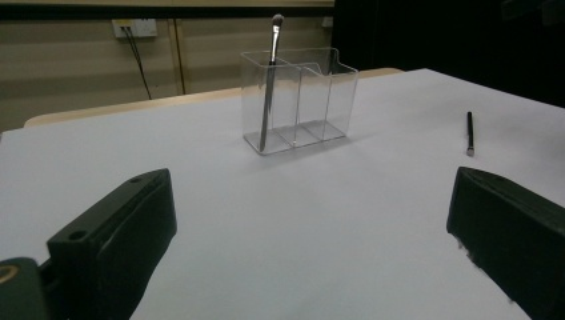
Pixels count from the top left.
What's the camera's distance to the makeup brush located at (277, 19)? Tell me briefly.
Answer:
Around 325 mm.
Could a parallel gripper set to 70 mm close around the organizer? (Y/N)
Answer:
N
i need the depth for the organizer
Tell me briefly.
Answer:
Approximately 326 mm.
